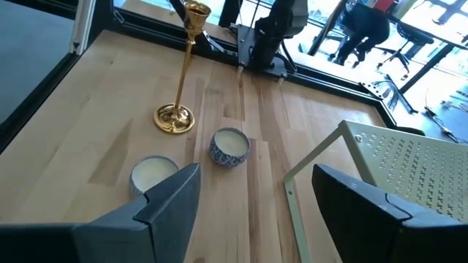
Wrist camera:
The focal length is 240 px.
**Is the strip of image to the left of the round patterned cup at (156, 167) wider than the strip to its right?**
No

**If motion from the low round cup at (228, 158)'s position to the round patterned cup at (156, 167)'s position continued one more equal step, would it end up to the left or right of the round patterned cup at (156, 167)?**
Left

